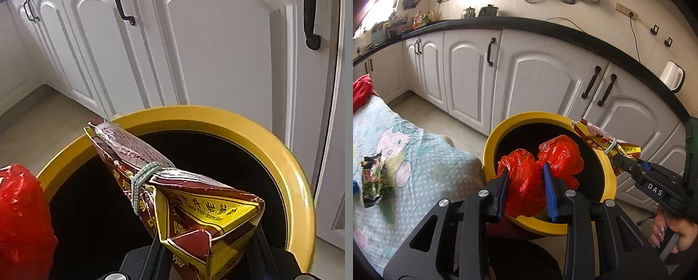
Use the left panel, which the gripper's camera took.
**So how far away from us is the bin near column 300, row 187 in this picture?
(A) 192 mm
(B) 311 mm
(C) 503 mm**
(A) 192 mm

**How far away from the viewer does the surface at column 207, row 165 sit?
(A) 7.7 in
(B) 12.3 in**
(B) 12.3 in

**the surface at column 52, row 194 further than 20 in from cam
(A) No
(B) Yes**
(A) No

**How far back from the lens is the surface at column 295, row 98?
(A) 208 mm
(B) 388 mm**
(B) 388 mm

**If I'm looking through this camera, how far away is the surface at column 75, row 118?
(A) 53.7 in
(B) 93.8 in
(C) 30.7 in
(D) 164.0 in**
(A) 53.7 in

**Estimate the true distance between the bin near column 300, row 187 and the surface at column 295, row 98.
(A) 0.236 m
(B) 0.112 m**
(A) 0.236 m

